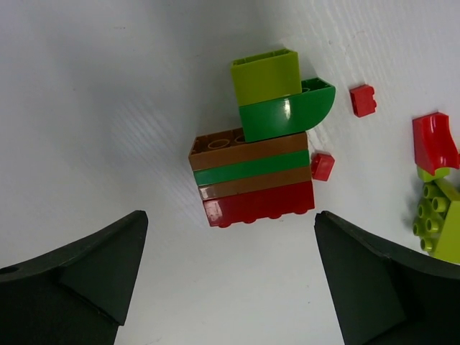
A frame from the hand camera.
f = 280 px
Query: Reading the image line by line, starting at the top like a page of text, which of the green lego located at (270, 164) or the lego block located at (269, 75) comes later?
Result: the green lego
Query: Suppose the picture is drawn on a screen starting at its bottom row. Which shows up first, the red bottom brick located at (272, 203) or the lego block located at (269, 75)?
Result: the red bottom brick
